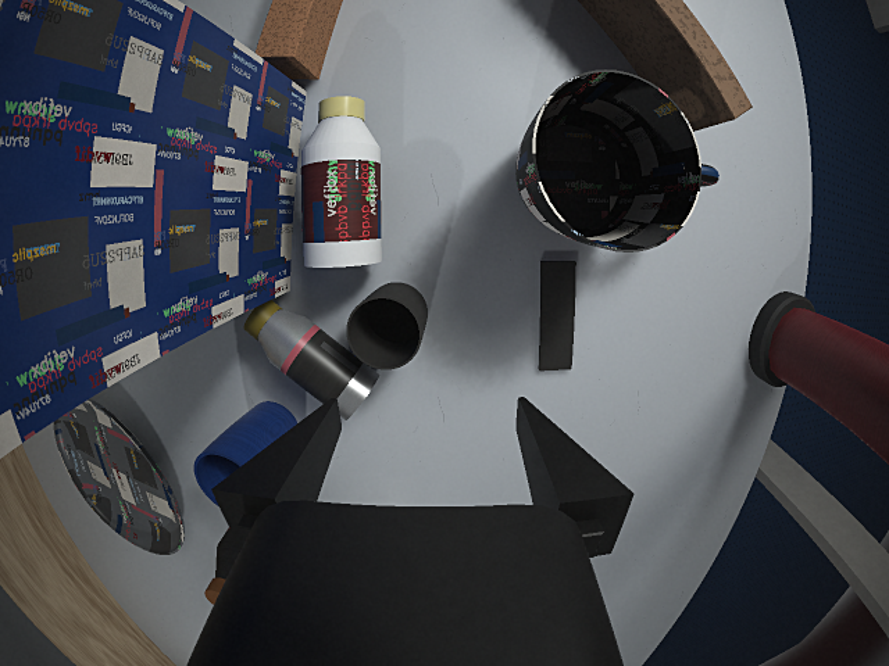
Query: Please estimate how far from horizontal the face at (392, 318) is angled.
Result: around 0°
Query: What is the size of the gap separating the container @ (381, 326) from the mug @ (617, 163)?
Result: around 9.0 cm
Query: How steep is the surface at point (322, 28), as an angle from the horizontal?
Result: around 90°
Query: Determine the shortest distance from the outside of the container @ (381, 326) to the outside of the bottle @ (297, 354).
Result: around 1.7 cm
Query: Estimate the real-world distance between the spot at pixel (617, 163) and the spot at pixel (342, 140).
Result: around 18.3 cm
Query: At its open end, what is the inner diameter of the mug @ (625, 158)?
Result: around 8.7 cm
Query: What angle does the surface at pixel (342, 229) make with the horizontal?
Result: around 18°
